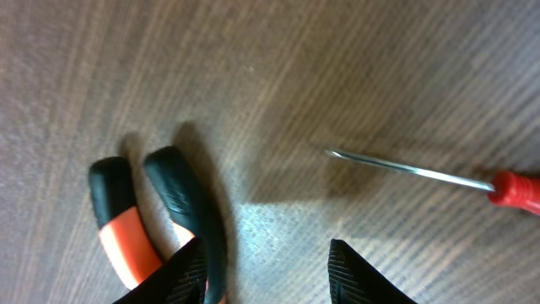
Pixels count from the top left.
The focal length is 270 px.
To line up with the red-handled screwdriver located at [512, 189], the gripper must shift right.
